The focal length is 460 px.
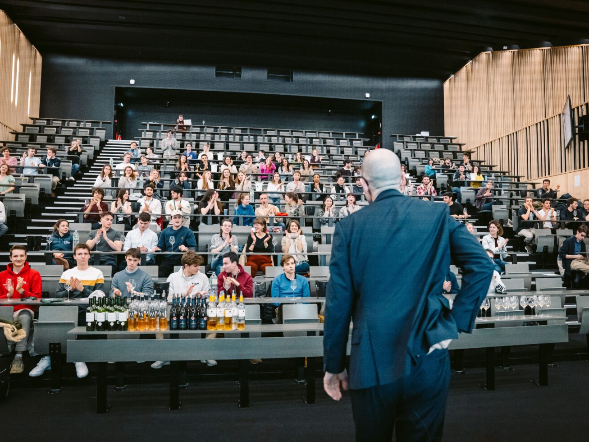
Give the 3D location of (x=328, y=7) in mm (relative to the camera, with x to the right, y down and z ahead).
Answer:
(720, -4531, 9814)

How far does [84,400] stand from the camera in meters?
3.30

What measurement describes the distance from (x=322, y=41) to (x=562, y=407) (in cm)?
1084

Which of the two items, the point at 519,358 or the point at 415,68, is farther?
the point at 415,68

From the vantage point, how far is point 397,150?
12.9m

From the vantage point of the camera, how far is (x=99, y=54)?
1390 cm

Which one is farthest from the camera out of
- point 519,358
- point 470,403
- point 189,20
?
point 189,20

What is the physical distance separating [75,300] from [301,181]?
18.6ft

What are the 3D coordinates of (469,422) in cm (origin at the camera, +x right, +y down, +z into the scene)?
(110, 127, 288)

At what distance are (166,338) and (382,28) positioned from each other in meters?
9.63

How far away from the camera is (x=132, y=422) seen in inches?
115

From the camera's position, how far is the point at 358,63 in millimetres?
13966

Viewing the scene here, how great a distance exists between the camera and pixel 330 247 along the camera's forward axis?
609 cm

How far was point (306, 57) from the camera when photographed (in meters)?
13.6

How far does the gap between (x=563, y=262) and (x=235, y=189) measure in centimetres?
514

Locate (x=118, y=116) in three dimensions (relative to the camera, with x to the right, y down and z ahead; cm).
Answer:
(-565, -336, 1504)

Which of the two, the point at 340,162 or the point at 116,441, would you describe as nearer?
the point at 116,441

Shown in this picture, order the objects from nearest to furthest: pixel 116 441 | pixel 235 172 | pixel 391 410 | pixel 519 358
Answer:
1. pixel 391 410
2. pixel 116 441
3. pixel 519 358
4. pixel 235 172

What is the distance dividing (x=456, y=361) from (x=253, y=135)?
1057 cm

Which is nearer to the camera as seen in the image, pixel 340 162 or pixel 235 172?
pixel 235 172

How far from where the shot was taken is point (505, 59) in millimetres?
12387

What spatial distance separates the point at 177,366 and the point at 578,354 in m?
3.68

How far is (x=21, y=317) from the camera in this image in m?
3.74
